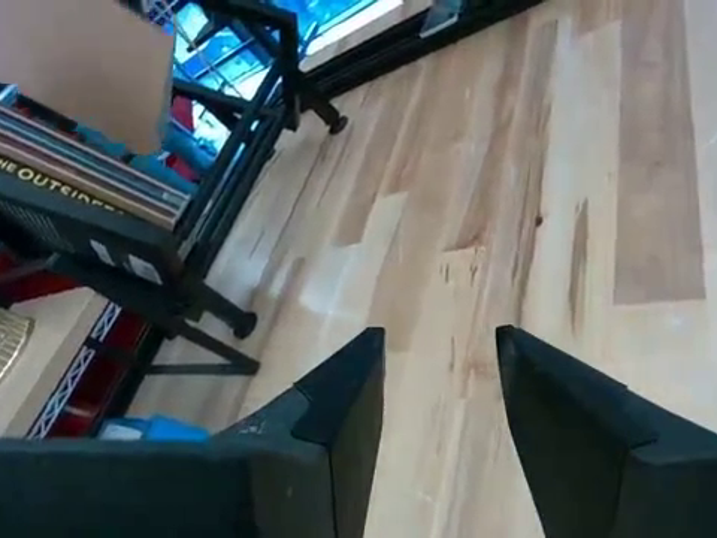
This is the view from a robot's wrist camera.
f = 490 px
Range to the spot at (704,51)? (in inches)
12.4in
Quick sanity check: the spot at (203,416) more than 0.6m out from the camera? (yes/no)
No
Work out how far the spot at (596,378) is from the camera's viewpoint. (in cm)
7.7cm
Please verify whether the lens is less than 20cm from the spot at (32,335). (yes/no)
No
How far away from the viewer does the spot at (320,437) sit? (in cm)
6.2cm
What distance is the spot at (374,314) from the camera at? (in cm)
37.5cm
